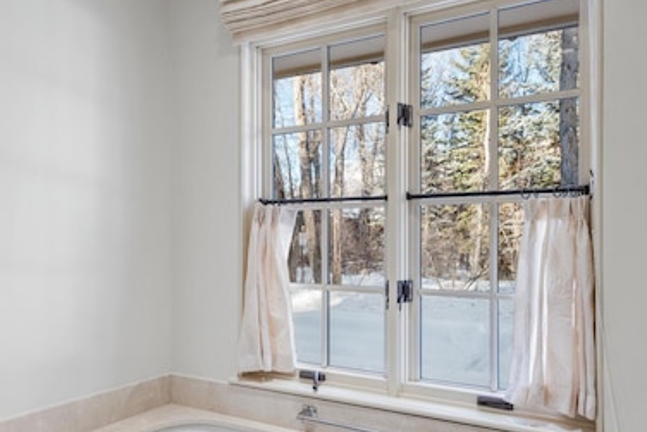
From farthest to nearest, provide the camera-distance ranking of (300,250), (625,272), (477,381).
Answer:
(300,250)
(477,381)
(625,272)

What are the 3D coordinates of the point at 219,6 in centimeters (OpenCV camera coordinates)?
(-46, -91, 237)

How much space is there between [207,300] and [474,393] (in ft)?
3.81

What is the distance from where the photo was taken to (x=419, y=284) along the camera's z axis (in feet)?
6.85

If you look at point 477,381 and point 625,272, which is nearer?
point 625,272

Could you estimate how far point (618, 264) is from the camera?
1.67 metres

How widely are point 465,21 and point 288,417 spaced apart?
1.65 m

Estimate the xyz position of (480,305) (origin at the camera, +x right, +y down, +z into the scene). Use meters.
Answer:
(0.55, 0.32, 1.99)

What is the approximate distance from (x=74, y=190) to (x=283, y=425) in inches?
49.0

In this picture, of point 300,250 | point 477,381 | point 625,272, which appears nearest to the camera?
point 625,272

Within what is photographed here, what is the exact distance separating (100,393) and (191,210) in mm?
870

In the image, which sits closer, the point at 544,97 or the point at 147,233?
the point at 544,97

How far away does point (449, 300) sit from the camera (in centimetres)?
204

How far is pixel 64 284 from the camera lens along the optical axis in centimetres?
199

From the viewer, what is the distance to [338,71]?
91.2 inches

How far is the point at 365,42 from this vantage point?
2262 millimetres

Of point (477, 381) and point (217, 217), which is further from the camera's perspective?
point (217, 217)

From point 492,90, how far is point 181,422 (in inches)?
69.8

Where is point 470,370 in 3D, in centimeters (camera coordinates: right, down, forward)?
(52, 56, 201)

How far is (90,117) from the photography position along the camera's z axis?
6.95 ft

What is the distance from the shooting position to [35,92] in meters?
1.91

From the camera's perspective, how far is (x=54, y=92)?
1.98 m

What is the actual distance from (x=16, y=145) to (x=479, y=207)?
5.44ft
